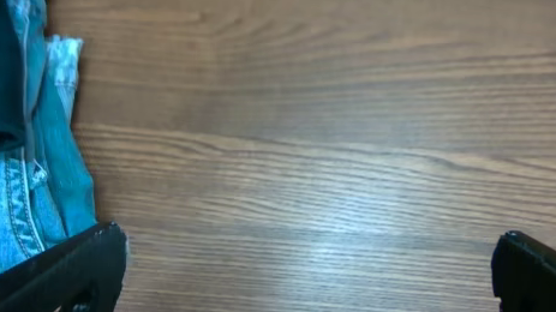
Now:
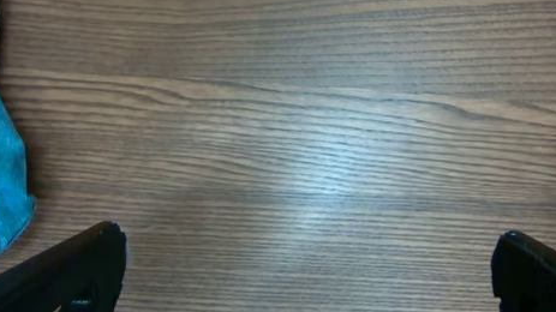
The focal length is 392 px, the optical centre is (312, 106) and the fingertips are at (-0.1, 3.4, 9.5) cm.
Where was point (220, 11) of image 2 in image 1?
[249, 81]
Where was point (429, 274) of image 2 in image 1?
[426, 306]
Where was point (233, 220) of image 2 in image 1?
[256, 252]
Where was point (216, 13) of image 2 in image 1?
[246, 83]
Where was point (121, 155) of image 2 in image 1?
[165, 195]
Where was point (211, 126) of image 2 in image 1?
[240, 173]
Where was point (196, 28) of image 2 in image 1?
[229, 94]
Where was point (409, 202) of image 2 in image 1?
[407, 241]
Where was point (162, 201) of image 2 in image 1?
[197, 234]
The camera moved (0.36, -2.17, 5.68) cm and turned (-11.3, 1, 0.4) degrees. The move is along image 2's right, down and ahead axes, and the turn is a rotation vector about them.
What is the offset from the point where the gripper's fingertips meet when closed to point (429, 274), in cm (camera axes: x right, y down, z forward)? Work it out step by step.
Same point in image 1: (426, 306)
Lens distortion: small
Corrected for the turn = (426, 306) rotated by (11.3, -1, -0.4) degrees = (411, 215)
Parallax in y = 215 - 274 = -59 px
Pixels from centre = 215 - 106 = 109 px
Depth = (focal length · move down - pixels from centre · move ahead) / parallax = (392 · (-2.17) - 109 · 5.68) / (-59) = (-850.64 - 619.12) / (-59) = -1469.76 / (-59) = 24.9 cm
Right of the camera = (x - centre x) · depth / focal length = (429 - 312) · 24.9 / 392 = 7.4 cm
Down from the camera = (y - centre y) · depth / focal length = (274 - 106) · 24.9 / 392 = 10.7 cm
Offset = (right, down, depth) - fingertips = (7.4, 10.7, 24.9) - (-0.1, 3.4, 9.5) = (7.5, 7.3, 15.4) cm
Between the fingers? no
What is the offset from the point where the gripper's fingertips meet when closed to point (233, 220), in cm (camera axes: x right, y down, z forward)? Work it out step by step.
Same point in image 1: (256, 252)
Lens distortion: small
Corrected for the turn = (256, 252) rotated by (11.3, -1, -0.4) degrees = (253, 170)
Parallax in y = 170 - 220 = -50 px
Pixels from centre = 170 - 106 = 64 px
Depth = (focal length · move down - pixels from centre · move ahead) / parallax = (392 · (-2.17) - 64 · 5.68) / (-50) = (-850.64 - 363.52) / (-50) = -1214.16 / (-50) = 24.3 cm
Right of the camera = (x - centre x) · depth / focal length = (233 - 312) · 24.3 / 392 = -4.9 cm
Down from the camera = (y - centre y) · depth / focal length = (220 - 106) · 24.3 / 392 = 7.1 cm
Offset = (right, down, depth) - fingertips = (-4.9, 7.1, 24.3) - (-0.1, 3.4, 9.5) = (-4.8, 3.7, 14.8) cm
Between the fingers? no
